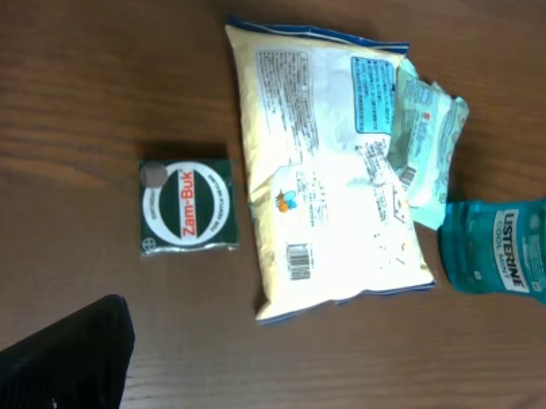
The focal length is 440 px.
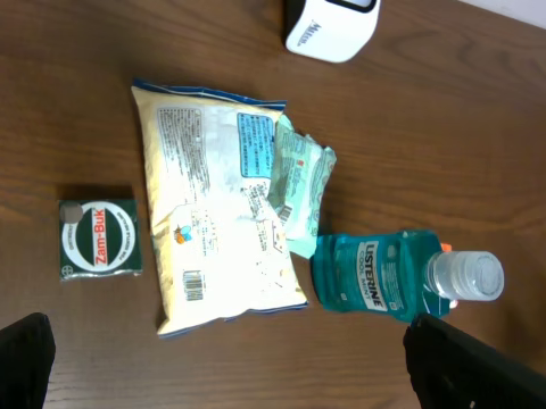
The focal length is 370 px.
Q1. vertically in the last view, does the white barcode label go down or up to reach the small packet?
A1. up

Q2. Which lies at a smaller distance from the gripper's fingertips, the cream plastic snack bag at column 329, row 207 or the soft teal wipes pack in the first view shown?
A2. the cream plastic snack bag

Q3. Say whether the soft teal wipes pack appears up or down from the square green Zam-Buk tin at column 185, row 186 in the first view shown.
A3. up

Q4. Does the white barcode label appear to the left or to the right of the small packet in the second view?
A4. left

